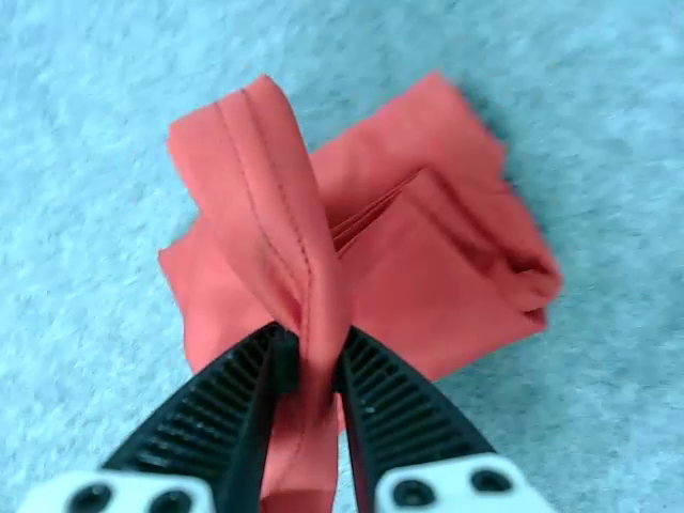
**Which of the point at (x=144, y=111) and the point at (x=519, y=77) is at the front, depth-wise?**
The point at (x=519, y=77).

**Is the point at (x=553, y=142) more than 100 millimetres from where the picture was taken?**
Yes.

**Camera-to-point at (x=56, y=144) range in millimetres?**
271 millimetres.

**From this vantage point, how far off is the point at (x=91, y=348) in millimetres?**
272 millimetres.

